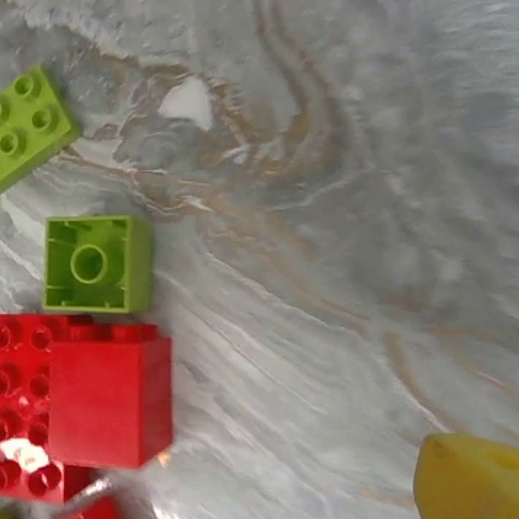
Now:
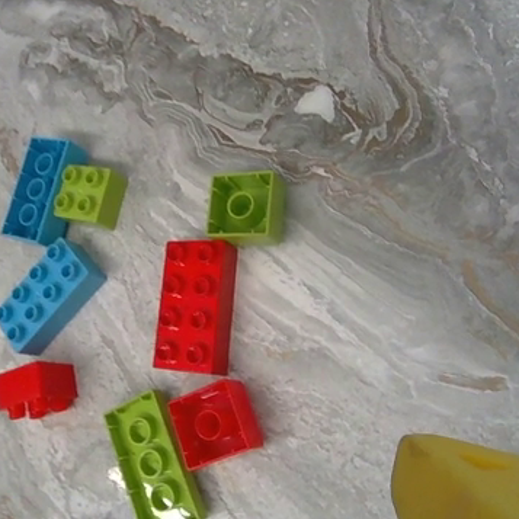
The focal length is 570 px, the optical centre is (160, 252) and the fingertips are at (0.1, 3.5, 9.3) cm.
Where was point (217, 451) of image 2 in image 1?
out of view
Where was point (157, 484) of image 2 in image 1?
out of view
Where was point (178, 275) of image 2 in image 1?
[9, 366]
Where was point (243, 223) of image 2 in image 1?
[94, 290]
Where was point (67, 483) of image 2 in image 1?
out of view
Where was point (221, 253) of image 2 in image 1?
[65, 336]
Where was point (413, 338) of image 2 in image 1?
[325, 438]
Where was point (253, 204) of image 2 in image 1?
[106, 262]
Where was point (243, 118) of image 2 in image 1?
[90, 121]
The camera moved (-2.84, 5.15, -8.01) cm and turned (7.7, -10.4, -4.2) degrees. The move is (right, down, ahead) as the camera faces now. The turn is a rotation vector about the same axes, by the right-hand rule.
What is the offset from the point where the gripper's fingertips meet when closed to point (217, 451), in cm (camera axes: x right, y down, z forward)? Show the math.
In image 1: out of view, so can't triangulate
Estimated depth ≈ 24.8 cm
Right of the camera = (x - centre x) × depth / focal length = (217 - 160) × 24.8 / 570 = 2.5 cm
Down from the camera = (y - centre y) × depth / focal length = (451 - 252) × 24.8 / 570 = 8.7 cm
From the fingertips = (right, down, depth) - fingertips = (2.5, 8.7, 24.8) - (0.1, 3.5, 9.3) = (2.4, 5.2, 15.5) cm
Would the fingertips close on that exact spot? no
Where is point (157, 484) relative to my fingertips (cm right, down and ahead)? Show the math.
In image 1: out of view, so can't triangulate
Estimated depth ≈ 26.6 cm
Right of the camera = (x - centre x) × depth / focal length = (157 - 160) × 26.6 / 570 = -0.1 cm
Down from the camera = (y - centre y) × depth / focal length = (484 - 252) × 26.6 / 570 = 10.8 cm
From the fingertips = (right, down, depth) - fingertips = (-0.1, 10.8, 26.6) - (0.1, 3.5, 9.3) = (-0.2, 7.3, 17.3) cm
Would the fingertips close on that exact spot? no
